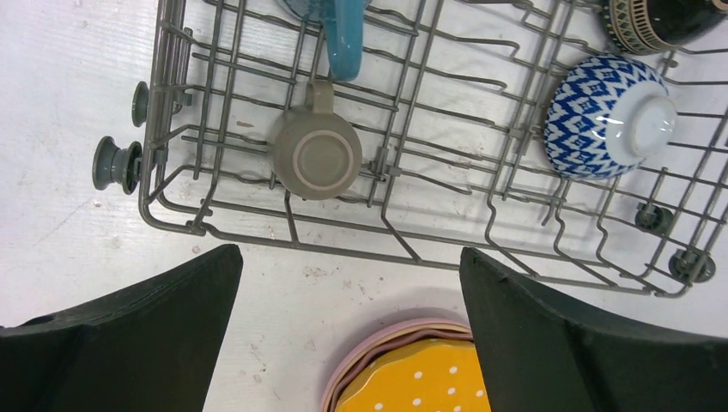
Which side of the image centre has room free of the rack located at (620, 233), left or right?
left

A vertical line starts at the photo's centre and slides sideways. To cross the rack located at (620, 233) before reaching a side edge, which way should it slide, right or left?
right

